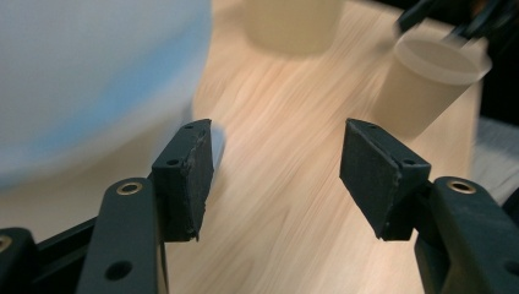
Operator: Edge to edge, how wide is the paper cup? I need it in inches. Just the number.
Robot: 2.8
